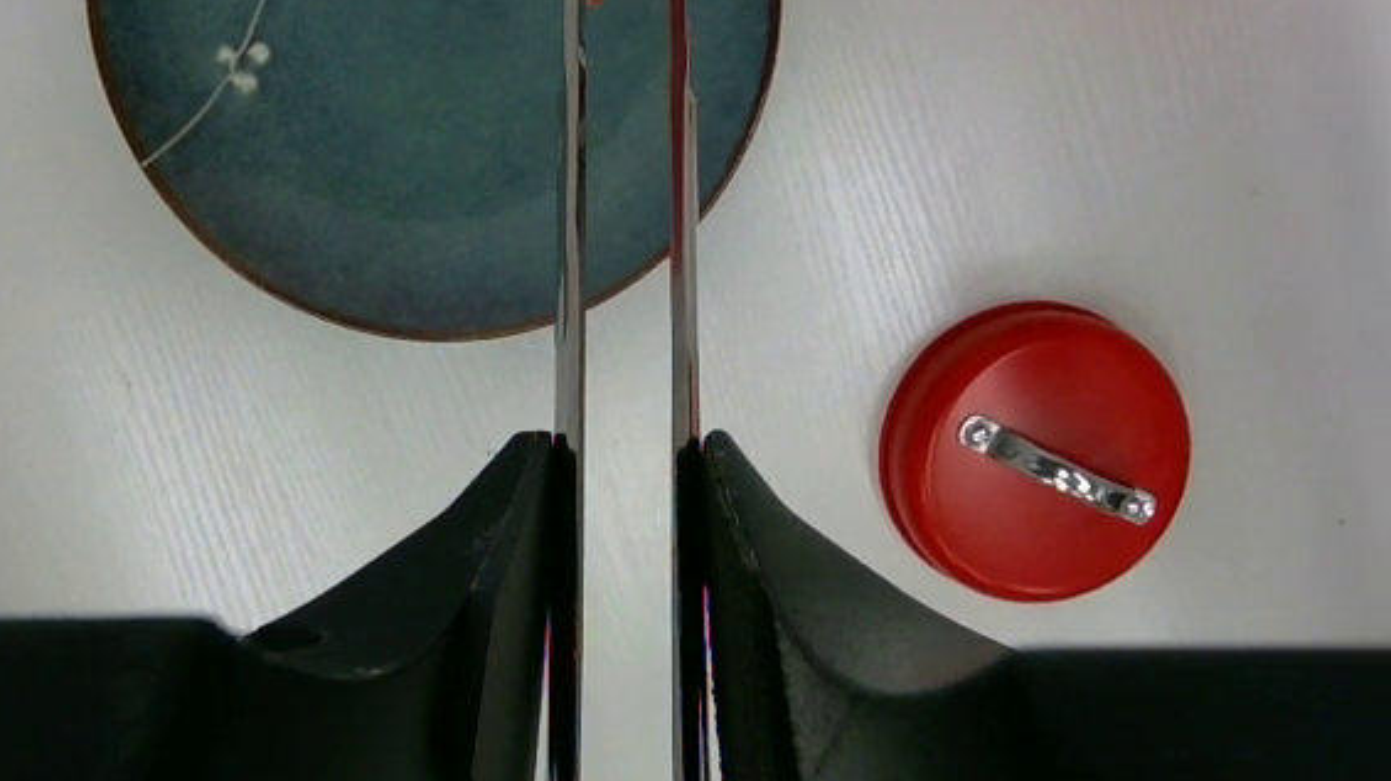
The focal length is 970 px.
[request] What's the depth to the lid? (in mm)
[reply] Roughly 321 mm.
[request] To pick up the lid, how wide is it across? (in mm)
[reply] Roughly 107 mm.
